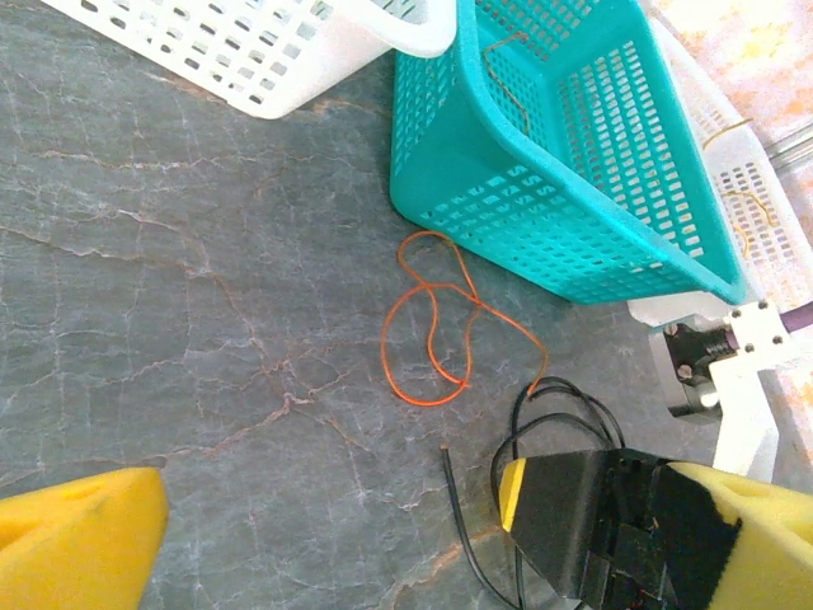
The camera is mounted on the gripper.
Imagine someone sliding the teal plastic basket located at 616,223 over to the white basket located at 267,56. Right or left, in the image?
left

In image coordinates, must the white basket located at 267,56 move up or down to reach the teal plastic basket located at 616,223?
down

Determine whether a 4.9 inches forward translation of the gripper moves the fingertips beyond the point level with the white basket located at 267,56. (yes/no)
no

